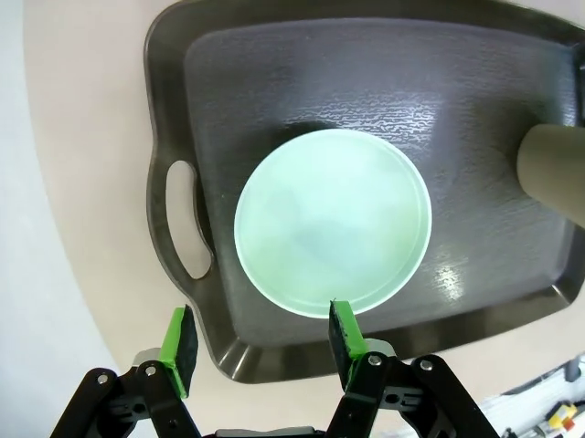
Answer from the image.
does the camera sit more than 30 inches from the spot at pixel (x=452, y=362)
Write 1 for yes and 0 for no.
0
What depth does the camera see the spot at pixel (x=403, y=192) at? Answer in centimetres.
I'd say 18.0 centimetres.
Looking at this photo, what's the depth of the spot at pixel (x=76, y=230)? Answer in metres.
Maybe 0.234 metres.
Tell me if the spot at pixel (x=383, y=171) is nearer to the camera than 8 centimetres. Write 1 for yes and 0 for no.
0
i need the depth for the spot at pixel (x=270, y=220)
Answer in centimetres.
Close to 18.4 centimetres.
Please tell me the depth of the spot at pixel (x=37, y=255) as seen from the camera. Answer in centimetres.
Depth: 24.1 centimetres.
